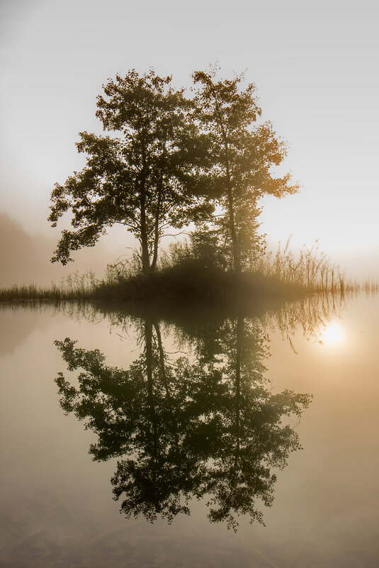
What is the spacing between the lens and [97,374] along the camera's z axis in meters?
4.82

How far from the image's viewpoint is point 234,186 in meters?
23.5

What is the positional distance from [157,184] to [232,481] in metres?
24.1

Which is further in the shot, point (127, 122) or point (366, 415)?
point (127, 122)

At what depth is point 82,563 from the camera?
5.52 ft

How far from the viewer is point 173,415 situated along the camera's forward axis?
3375 millimetres

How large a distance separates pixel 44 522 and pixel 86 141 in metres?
25.2

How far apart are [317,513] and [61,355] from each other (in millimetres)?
4686

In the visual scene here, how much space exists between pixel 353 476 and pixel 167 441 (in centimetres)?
109

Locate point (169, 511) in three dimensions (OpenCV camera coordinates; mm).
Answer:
(-87, 998, 2049)

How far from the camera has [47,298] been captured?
24703mm

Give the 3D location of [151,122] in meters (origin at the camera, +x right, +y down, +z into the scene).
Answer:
(-2.11, -8.89, 25.70)

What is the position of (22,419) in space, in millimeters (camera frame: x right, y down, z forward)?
(-1226, 993, 3426)

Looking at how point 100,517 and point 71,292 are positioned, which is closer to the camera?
point 100,517

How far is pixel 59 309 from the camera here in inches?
666

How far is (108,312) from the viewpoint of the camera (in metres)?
14.4

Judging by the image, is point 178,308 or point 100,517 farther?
point 178,308

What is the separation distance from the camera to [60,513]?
6.66 feet

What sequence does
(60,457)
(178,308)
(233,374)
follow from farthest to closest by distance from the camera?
(178,308) > (233,374) > (60,457)

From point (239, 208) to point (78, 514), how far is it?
22.6 m

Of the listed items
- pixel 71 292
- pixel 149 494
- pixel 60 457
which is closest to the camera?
pixel 149 494

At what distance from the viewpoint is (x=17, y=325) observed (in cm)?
1038

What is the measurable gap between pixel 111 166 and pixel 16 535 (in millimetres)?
24172
